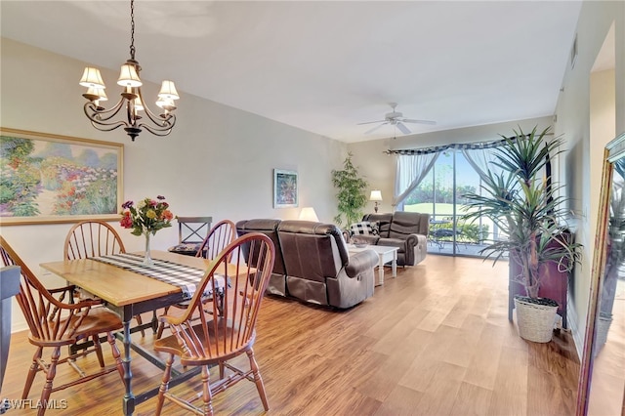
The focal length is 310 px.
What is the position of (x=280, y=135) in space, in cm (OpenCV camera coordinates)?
(-63, -144, 603)

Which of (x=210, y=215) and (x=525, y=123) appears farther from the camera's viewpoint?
(x=525, y=123)

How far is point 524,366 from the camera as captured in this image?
2266mm

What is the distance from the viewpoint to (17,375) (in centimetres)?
218

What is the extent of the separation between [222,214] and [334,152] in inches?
148

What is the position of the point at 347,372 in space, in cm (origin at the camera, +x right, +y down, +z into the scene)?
(25, 119, 221)

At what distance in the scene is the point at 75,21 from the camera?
8.70ft

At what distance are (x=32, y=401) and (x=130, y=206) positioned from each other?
1316mm

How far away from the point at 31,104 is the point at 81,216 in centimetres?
119

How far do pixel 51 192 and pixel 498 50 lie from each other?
16.0 feet

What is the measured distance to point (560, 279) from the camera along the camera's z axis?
2.87 m

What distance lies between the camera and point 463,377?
7.04 ft

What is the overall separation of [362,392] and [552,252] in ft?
6.98

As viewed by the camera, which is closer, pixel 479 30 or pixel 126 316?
pixel 126 316

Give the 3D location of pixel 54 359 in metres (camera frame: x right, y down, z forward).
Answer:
(-1.46, 0.86, 1.72)

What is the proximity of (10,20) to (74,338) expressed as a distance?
283cm

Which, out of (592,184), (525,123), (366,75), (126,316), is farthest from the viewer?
(525,123)

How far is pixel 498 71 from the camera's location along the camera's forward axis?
3.72 meters

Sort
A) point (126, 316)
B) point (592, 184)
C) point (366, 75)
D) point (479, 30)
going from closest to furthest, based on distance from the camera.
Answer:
point (126, 316), point (592, 184), point (479, 30), point (366, 75)

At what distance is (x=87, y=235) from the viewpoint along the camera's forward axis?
11.2 ft

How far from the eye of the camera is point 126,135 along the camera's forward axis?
3721mm

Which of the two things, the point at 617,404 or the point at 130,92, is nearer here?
the point at 617,404

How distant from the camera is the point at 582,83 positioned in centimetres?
255
